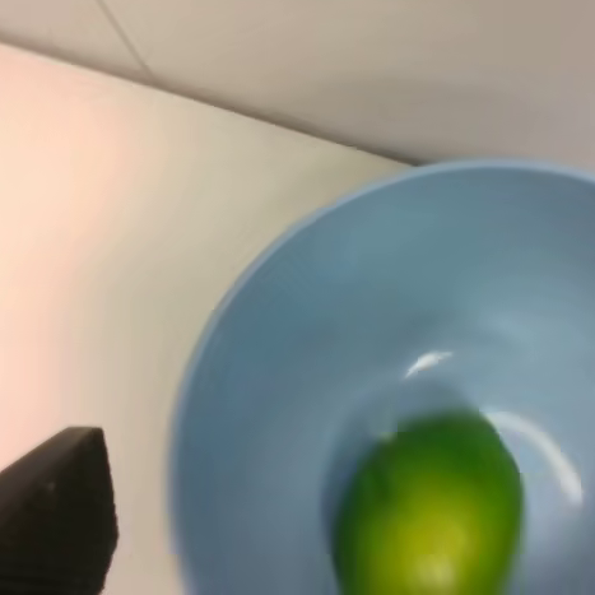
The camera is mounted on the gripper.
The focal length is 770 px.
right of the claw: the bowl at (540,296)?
yes

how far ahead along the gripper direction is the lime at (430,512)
9.7 cm

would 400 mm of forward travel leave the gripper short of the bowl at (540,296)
no

